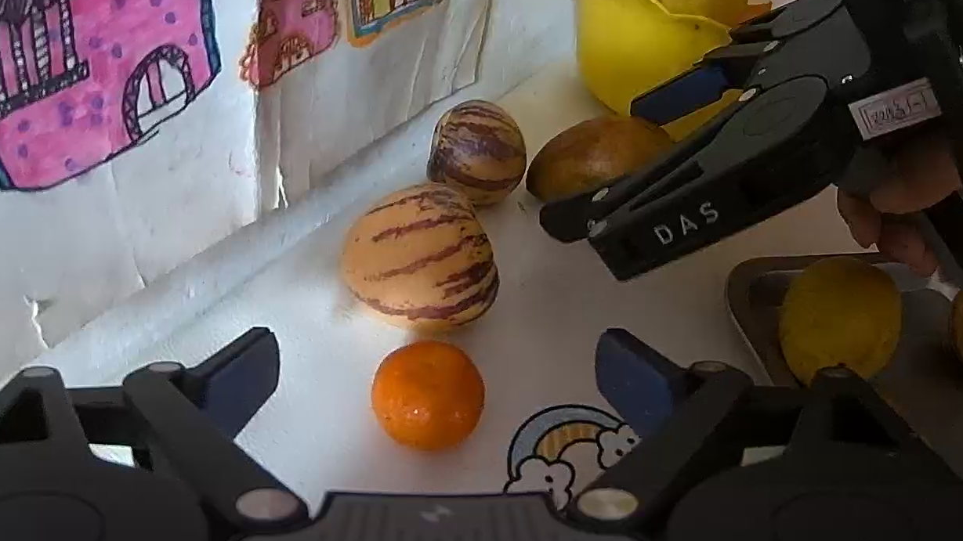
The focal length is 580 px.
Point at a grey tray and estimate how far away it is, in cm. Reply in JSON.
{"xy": [758, 287], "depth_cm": 23.4}
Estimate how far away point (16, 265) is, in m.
0.116
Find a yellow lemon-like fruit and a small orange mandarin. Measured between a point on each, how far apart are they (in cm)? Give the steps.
Yellow lemon-like fruit: at (840, 319), depth ≈ 17.0 cm
Small orange mandarin: at (429, 394), depth ≈ 15.8 cm
Gap in the image plane ≈ 14.9 cm
Depth gap = 17.0 - 15.8 = 1.2 cm
Straight-line distance = √(gap in the image plane² + depth gap²) = √(14.9² + 1.2²) = 14.9 cm
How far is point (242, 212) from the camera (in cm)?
18.6
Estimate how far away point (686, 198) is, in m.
0.155
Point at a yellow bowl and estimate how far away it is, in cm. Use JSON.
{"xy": [636, 45], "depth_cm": 32.3}
